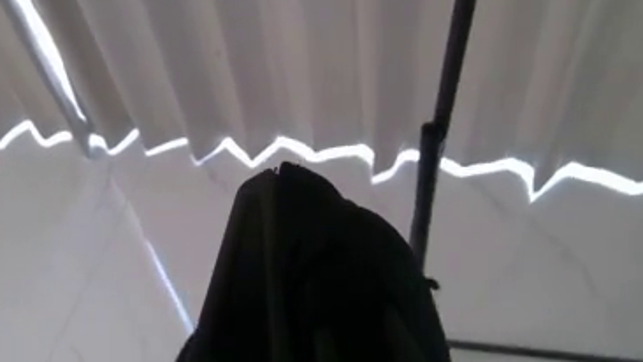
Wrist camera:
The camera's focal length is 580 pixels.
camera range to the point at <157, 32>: 1348 mm
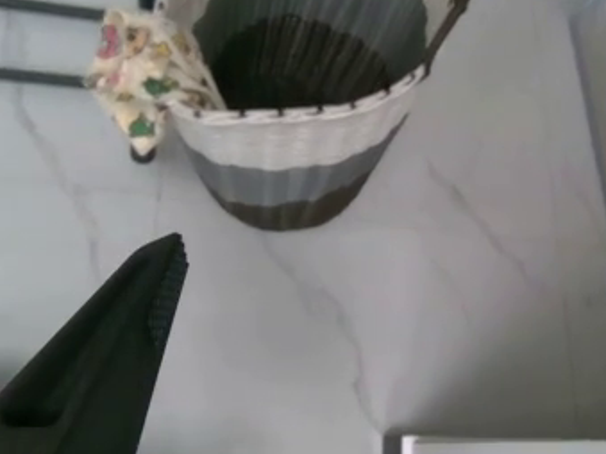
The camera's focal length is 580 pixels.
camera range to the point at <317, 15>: 1038 mm
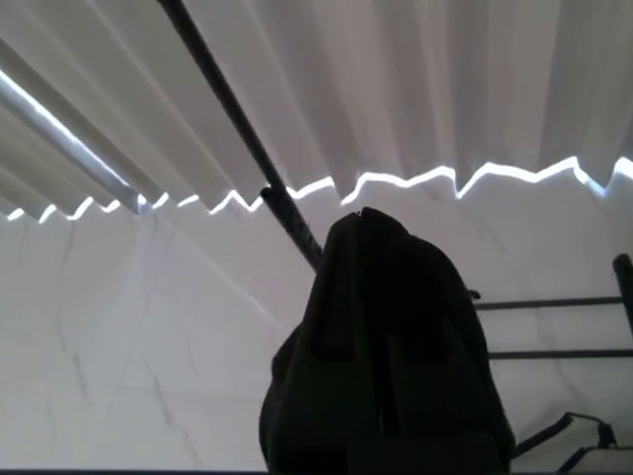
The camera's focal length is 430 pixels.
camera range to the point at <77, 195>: 1861 mm
